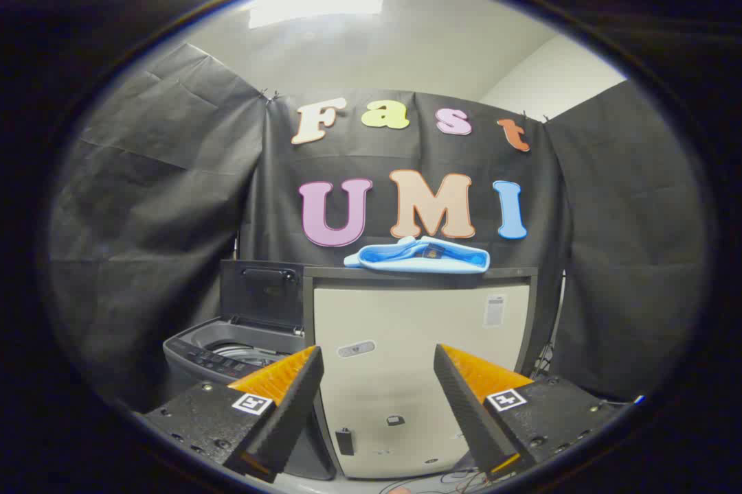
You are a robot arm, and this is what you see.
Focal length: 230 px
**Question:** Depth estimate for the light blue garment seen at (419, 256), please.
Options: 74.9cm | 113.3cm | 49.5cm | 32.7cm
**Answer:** 32.7cm

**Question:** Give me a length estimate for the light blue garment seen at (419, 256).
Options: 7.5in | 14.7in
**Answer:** 7.5in

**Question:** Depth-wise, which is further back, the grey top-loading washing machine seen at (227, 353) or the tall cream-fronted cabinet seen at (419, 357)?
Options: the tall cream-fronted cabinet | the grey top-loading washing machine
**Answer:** the grey top-loading washing machine

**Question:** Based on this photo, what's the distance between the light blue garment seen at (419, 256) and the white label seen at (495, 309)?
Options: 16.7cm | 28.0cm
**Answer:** 16.7cm

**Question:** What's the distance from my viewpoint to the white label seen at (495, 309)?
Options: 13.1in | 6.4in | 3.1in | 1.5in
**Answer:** 13.1in

